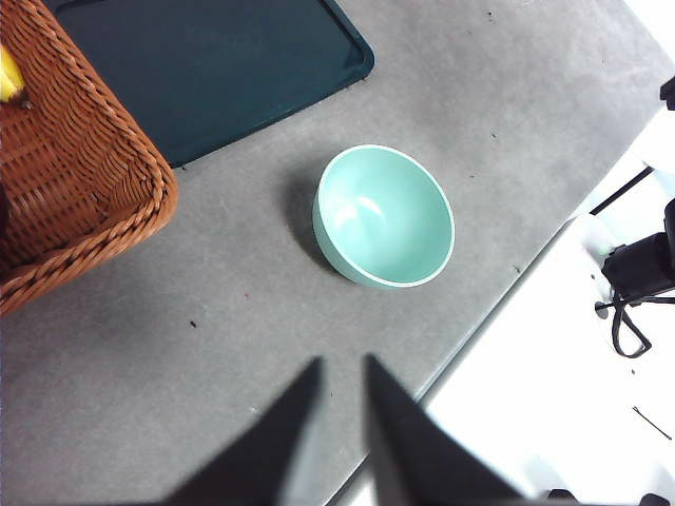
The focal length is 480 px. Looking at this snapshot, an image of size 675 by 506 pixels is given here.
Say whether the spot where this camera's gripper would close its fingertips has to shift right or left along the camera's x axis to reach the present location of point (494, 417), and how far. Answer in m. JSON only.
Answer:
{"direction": "right", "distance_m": 0.126}

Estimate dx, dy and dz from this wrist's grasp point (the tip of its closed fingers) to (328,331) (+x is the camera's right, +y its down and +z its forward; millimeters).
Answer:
(-14, 32, 252)

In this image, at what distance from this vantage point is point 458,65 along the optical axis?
0.566 metres

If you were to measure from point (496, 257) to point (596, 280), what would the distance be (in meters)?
0.136

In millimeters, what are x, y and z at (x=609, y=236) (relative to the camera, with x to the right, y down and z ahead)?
(311, -20, 568)

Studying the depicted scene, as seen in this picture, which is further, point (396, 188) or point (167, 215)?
point (396, 188)

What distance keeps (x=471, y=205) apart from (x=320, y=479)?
0.987ft

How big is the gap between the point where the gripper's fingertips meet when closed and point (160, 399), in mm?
229

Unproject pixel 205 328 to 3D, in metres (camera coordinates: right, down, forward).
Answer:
(-0.098, 0.052, 0.335)

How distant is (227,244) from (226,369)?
0.307 feet

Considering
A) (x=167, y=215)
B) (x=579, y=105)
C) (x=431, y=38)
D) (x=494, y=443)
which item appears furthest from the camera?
(x=579, y=105)

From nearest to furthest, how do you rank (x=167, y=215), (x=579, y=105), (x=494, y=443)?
(x=167, y=215) → (x=494, y=443) → (x=579, y=105)

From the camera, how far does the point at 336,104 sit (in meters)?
0.463

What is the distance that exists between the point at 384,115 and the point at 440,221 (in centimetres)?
14.6

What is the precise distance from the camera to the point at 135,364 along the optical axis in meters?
0.309

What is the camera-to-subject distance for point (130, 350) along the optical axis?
1.018 feet

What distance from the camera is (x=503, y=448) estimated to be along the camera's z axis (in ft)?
1.325

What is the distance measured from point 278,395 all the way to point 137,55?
287 mm

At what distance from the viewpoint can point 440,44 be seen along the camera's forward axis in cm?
56.4

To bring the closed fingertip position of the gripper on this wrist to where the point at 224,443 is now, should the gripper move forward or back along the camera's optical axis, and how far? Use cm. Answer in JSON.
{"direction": "forward", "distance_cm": 19.2}

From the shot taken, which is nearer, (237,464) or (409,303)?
(237,464)

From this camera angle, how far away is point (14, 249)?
11.58 inches

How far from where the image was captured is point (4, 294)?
0.237 m

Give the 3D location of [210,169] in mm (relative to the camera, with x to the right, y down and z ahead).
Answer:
(-107, -67, 380)

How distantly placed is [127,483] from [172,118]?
0.849 ft

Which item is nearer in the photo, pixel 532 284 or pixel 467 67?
pixel 532 284

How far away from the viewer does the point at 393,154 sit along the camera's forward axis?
0.396m
